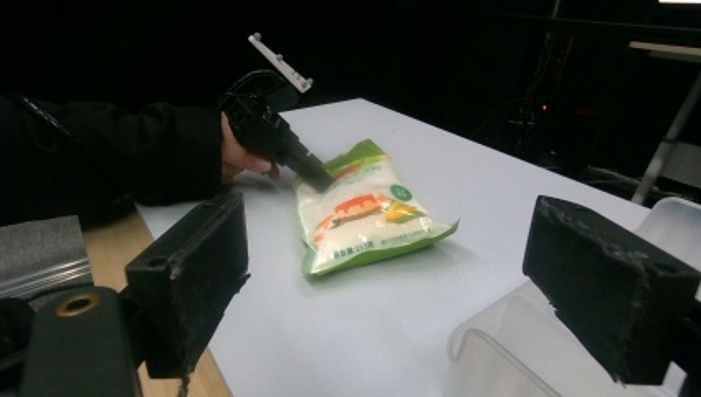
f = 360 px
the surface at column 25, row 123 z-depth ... 32.0 cm
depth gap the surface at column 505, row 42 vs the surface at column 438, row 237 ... 114.4 cm
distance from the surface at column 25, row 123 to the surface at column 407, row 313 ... 37.4 cm
